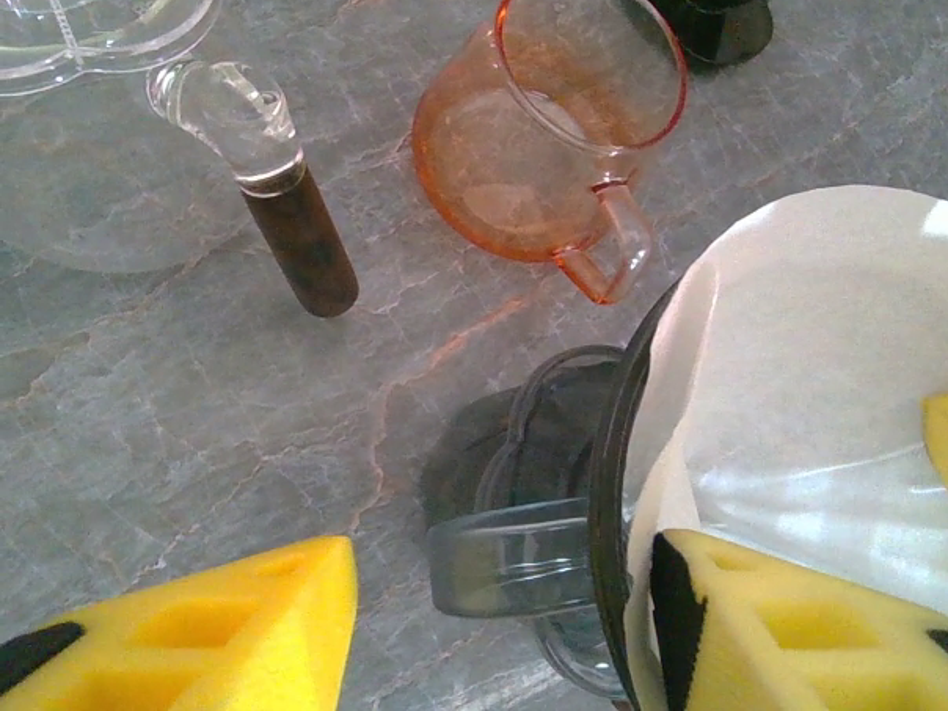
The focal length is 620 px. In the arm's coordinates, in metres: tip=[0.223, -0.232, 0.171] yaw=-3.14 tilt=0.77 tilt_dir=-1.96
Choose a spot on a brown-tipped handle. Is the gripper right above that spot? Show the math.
Brown-tipped handle: pixel (294, 220)
Going straight down, the gripper lands at: (366, 522)
Offset right in the image ≈ -0.034 m
Offset up in the image ≈ 0.088 m
Image right, in the arm's axes = (cos(yaw), sin(yaw)) = (cos(-3.14), sin(-3.14)) = (-1.000, -0.002)
Image up, in the arm's axes = (-sin(yaw), cos(yaw)) = (0.002, -1.000)
Move = offset right · image right + offset up · image up = -0.034 · (-1.000, -0.002) + 0.088 · (0.002, -1.000) = (0.034, -0.088) m
Target = tip + move = (0.223, -0.232) + (0.034, -0.088) = (0.257, -0.320) m
Distance to move = √(0.034² + (-0.088)²) = 0.094 m
Lined up (within 0.02 m)? 0.094 ≥ 0.02, so no
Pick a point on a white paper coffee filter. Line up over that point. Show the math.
White paper coffee filter: pixel (845, 303)
Going straight down, the gripper lands at: (366, 522)
Offset right in the image ≈ 0.068 m
Offset up in the image ≈ 0.045 m
Image right, in the arm's axes = (cos(yaw), sin(yaw)) = (cos(-3.14), sin(-3.14)) = (-1.000, -0.002)
Image up, in the arm's axes = (-sin(yaw), cos(yaw)) = (0.002, -1.000)
Move = offset right · image right + offset up · image up = 0.068 · (-1.000, -0.002) + 0.045 · (0.002, -1.000) = (-0.068, -0.045) m
Target = tip + move = (0.223, -0.232) + (-0.068, -0.045) = (0.155, -0.277) m
Distance to move = √((-0.068)² + (-0.045)²) = 0.082 m
Lined up already (within 0.02 m)? 0.082 ≥ 0.02, so no
